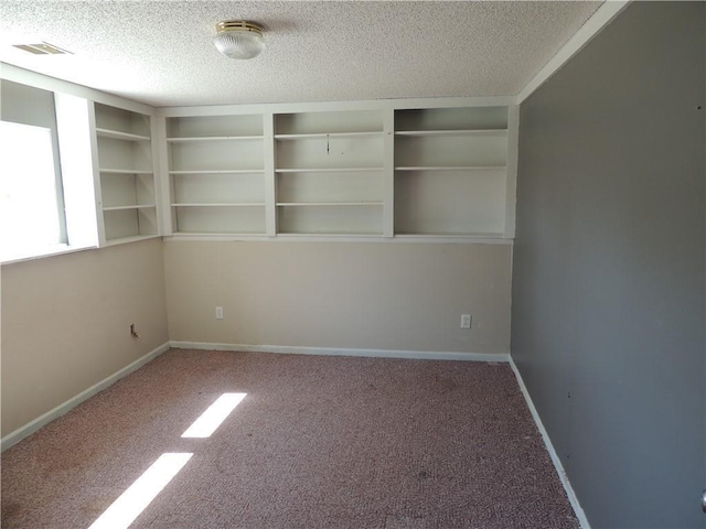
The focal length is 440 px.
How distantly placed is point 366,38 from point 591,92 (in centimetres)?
102

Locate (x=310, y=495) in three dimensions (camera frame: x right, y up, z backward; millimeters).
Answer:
(-206, -1119, -2129)

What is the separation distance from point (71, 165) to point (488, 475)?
332 cm

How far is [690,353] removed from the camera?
3.66ft

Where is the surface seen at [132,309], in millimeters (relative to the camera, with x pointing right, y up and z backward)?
(-1833, -372, -3660)

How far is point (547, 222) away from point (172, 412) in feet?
8.81

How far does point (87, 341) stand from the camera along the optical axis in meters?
3.16

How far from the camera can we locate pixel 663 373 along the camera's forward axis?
4.05ft

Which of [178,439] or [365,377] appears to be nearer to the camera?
[178,439]

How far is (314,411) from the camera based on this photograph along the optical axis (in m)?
2.96

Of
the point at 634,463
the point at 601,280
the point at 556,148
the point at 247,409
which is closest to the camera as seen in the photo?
the point at 634,463

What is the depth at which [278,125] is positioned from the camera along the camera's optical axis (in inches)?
152

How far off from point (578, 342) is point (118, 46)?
259 centimetres

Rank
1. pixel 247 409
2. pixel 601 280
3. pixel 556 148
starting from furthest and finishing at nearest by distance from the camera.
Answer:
pixel 247 409
pixel 556 148
pixel 601 280

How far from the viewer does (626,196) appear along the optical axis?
1.50 meters

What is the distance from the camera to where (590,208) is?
1849mm

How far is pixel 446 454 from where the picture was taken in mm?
2447

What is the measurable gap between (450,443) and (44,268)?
2.72m

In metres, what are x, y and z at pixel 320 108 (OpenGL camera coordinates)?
(-0.27, 1.28, -3.61)

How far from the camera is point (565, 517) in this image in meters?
1.96

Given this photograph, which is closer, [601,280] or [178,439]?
[601,280]

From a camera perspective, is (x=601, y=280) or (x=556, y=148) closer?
(x=601, y=280)

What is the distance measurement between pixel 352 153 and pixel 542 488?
114 inches
